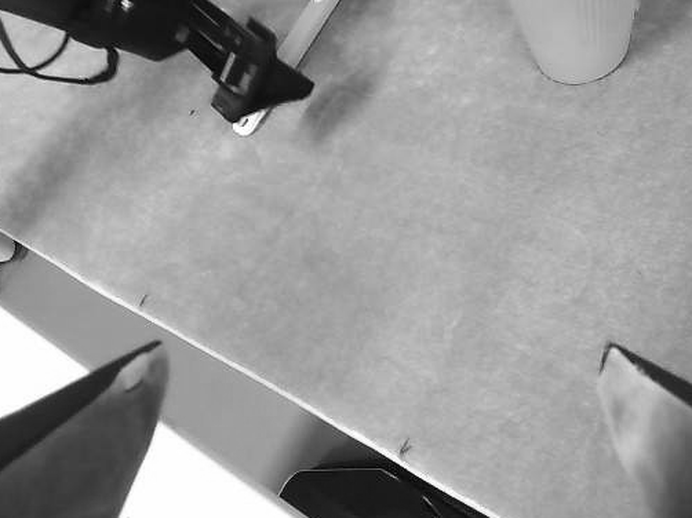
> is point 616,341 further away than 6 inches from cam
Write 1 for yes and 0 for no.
1
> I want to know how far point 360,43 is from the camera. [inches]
18 inches
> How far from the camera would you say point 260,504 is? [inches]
14 inches
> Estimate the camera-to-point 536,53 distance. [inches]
14 inches
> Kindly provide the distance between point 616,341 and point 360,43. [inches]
11 inches
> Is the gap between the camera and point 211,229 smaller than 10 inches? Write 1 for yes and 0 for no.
0
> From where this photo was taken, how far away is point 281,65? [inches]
15 inches
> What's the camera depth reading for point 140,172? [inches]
20 inches
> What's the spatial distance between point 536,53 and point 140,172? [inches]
12 inches
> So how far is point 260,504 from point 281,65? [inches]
10 inches
